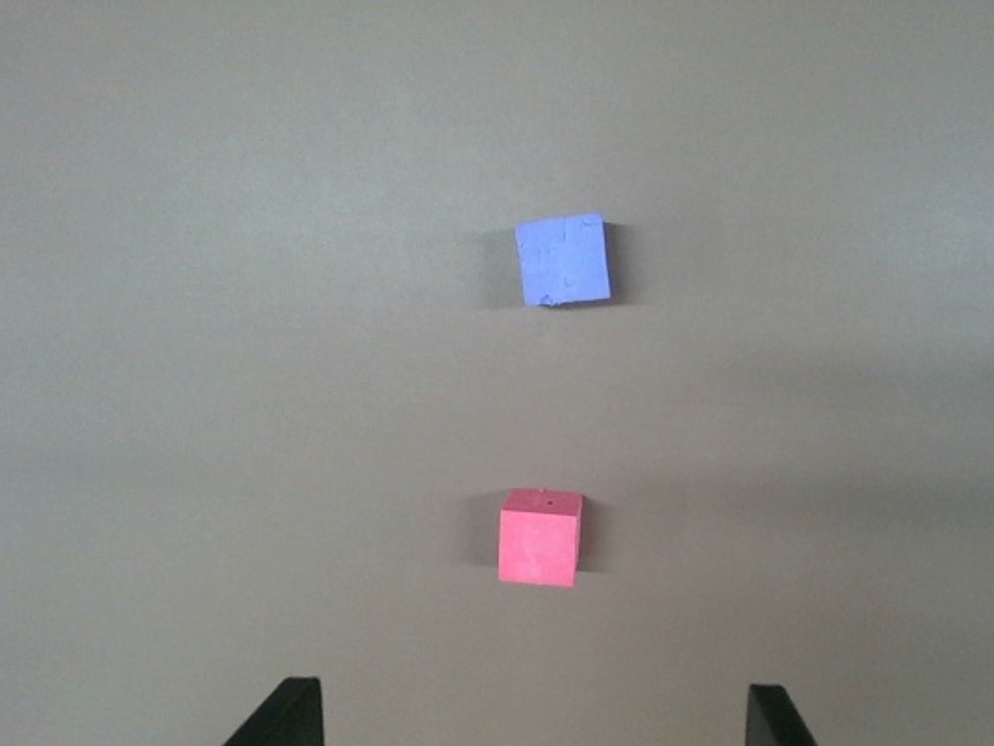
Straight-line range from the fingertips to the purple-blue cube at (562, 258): 0.398 m.
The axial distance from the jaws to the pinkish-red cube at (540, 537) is 0.391 m.
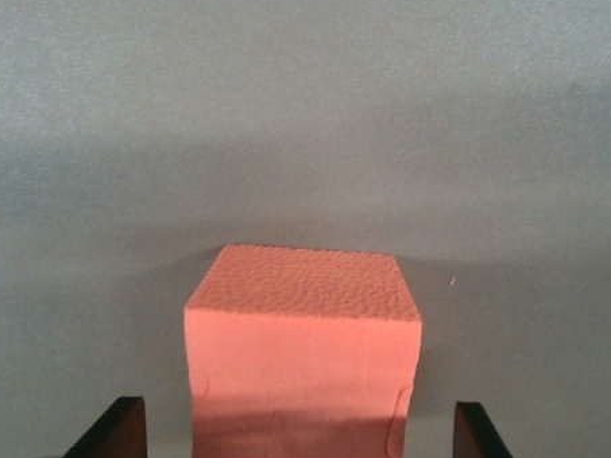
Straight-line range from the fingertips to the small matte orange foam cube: 0.046 m.
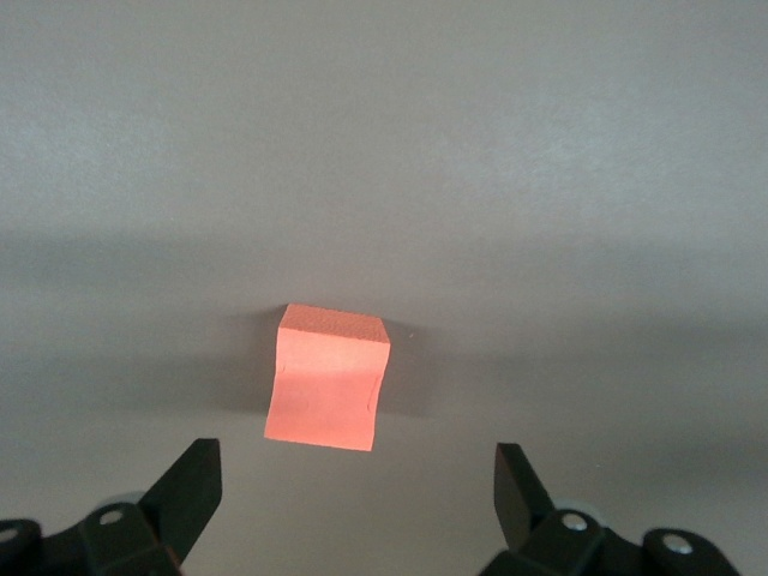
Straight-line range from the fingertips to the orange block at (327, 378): 0.081 m.
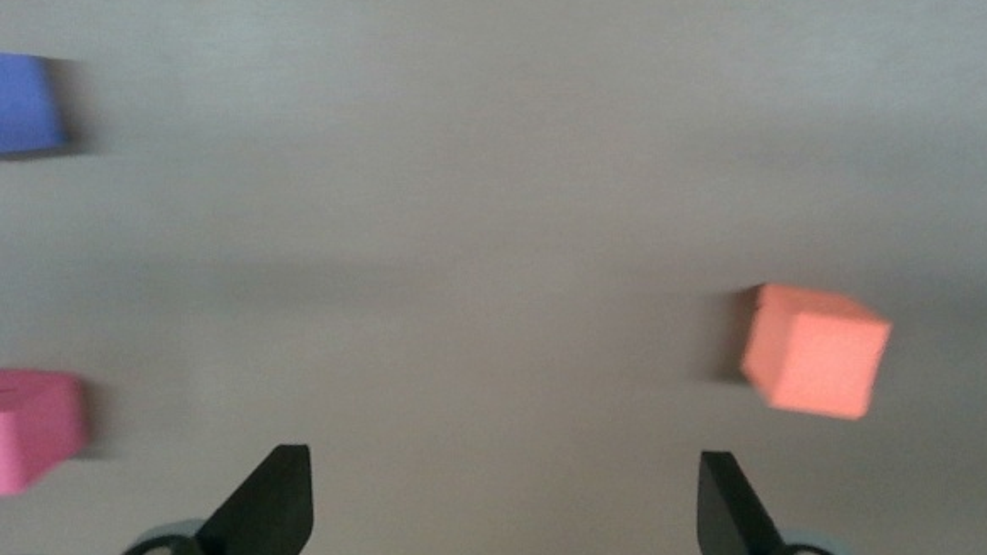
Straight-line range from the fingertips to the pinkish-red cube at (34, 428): 0.434 m.
